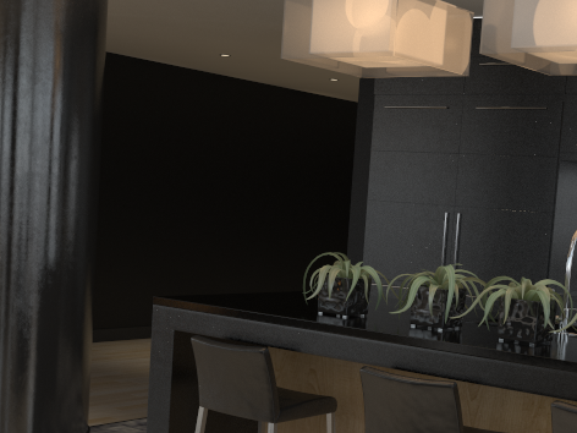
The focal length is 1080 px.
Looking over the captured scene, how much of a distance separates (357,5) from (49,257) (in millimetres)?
1968

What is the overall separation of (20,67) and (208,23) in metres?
3.27

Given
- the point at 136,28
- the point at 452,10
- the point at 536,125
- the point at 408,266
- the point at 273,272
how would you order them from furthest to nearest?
the point at 273,272, the point at 136,28, the point at 408,266, the point at 536,125, the point at 452,10

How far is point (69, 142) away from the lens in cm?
518

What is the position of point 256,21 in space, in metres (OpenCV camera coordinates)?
(-0.22, -1.38, 7.90)

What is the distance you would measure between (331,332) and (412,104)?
148 inches

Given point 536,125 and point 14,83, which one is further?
point 536,125

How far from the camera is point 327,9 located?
4.22 m

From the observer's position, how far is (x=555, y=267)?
668 cm

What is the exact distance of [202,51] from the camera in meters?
9.84

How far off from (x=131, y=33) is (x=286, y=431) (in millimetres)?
5172

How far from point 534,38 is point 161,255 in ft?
25.3

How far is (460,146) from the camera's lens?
7.05 meters

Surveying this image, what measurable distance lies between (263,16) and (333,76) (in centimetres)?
331

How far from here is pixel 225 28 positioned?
27.5 ft

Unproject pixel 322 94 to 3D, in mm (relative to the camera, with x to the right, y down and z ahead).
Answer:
(402, -1419, 12869)

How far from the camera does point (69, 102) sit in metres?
5.17

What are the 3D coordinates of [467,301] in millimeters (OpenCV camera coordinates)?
(1168, 552, 6967)

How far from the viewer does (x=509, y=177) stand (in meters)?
6.81

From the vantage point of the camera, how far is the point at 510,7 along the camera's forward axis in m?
3.71

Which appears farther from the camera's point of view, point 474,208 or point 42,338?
point 474,208

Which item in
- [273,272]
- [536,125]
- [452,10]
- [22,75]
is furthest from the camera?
[273,272]

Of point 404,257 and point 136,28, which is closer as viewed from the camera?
point 404,257
